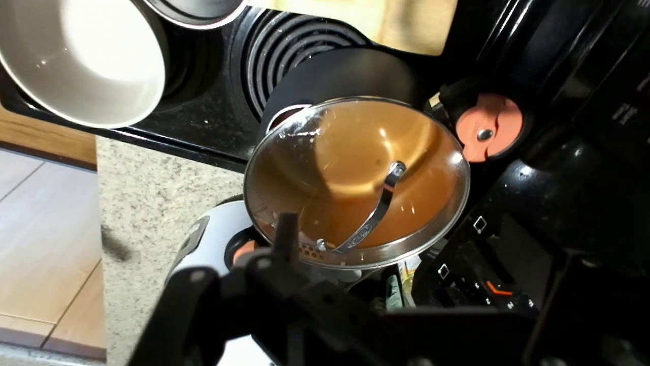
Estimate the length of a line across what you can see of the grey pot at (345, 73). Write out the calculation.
Actual span ~ 15.5 cm
Edge pixels: (267, 102), (410, 68)
Span in pixels = sqrt((410 - 267)**2 + (102 - 68)**2) = 147 px
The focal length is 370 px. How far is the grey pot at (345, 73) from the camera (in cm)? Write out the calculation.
Distance = focal length * actual span / span in pixels = 370 * 15.5 / 147 = 39.0 cm
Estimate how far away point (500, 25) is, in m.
0.396
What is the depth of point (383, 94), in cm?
33.0
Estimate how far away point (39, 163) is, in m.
1.575
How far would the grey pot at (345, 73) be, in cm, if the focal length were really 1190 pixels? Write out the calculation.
Distance = focal length * actual span / span in pixels = 1190 * 15.5 / 147 = 125.5 cm
